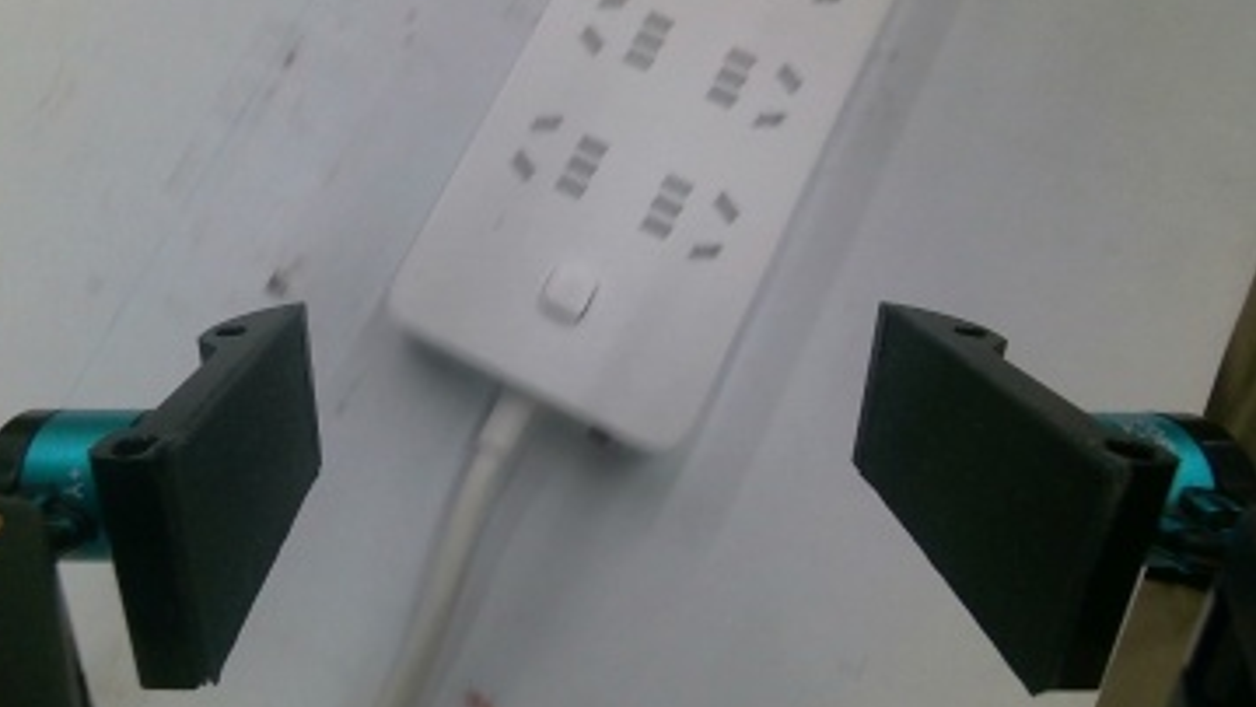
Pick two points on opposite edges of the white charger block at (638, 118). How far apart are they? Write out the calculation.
Physical span ≈ 8.4 cm
Edge pixels: (519, 61), (797, 194)
Span in the image = sqrt((797 - 519)^2 + (194 - 61)^2) = 308 px
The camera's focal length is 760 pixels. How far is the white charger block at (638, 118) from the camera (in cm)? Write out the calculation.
Distance = focal length * physical span / span in the image = 760 * 8.4 / 308 = 20.7 cm
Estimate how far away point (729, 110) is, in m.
0.206
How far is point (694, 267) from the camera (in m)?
0.198
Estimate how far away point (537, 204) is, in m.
0.202
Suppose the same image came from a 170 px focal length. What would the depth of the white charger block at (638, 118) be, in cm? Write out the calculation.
Distance = focal length * physical span / span in the image = 170 * 8.4 / 308 = 4.6 cm
